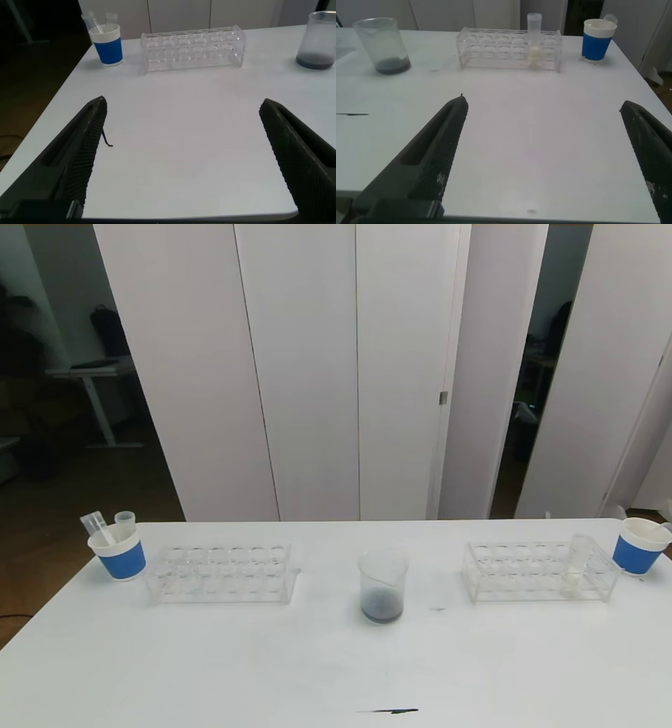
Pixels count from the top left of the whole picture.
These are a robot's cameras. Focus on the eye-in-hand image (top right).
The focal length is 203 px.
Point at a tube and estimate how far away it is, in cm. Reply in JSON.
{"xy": [534, 43], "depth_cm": 46.6}
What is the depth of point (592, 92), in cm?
42.5
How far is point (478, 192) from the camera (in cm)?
25.5
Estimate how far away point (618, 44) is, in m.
1.575
